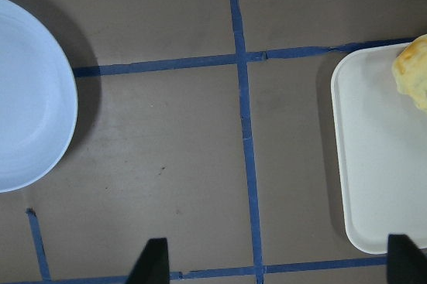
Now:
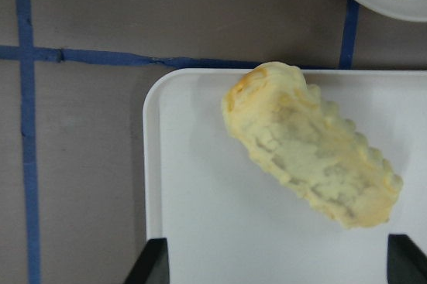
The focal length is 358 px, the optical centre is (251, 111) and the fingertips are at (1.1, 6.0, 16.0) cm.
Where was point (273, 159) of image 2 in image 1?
out of view
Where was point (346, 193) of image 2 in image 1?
out of view
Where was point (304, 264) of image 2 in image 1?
out of view
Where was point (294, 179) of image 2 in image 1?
out of view
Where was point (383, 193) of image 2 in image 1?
out of view
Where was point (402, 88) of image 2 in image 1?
out of view
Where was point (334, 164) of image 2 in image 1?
out of view
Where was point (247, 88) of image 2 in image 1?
[416, 55]
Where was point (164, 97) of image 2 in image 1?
[341, 75]
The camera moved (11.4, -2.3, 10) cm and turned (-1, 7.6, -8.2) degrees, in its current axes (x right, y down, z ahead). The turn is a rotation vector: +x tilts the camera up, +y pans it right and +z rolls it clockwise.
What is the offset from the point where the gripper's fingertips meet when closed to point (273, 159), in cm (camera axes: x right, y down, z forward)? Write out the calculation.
Same point in image 1: out of view, so can't triangulate
Estimated depth ≈ 25.1 cm
Right of the camera = (x - centre x) · depth / focal length = (273 - 251) · 25.1 / 358 = 1.5 cm
Down from the camera = (y - centre y) · depth / focal length = (159 - 111) · 25.1 / 358 = 3.4 cm
From the fingertips = (right, down, depth) - fingertips = (1.5, 3.4, 25.1) - (1.1, 6.0, 16.0) = (0.4, -2.6, 9.1) cm
Would closing now pinch that exact spot? no
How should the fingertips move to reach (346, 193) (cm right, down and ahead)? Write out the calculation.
Same point in image 1: out of view, so can't triangulate
Estimated depth ≈ 25.6 cm
Right of the camera = (x - centre x) · depth / focal length = (346 - 251) · 25.6 / 358 = 6.8 cm
Down from the camera = (y - centre y) · depth / focal length = (193 - 111) · 25.6 / 358 = 5.9 cm
From the fingertips = (right, down, depth) - fingertips = (6.8, 5.9, 25.6) - (1.1, 6.0, 16.0) = (5.7, -0.1, 9.6) cm
Would closing now pinch that exact spot? no
